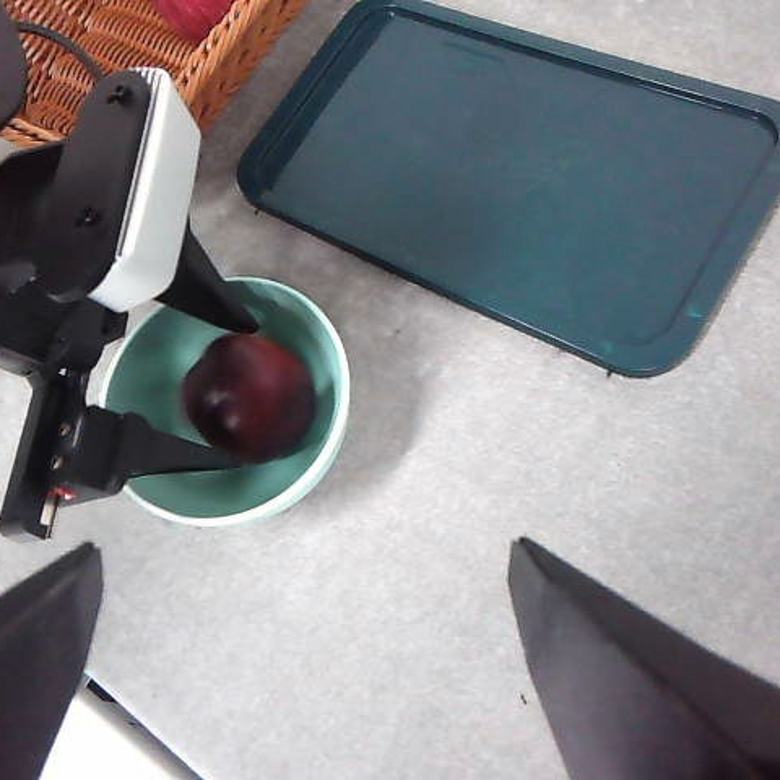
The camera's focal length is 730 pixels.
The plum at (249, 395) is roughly six centimetres across.
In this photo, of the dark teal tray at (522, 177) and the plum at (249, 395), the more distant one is the dark teal tray.
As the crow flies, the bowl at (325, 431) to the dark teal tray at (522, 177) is eighteen centimetres.
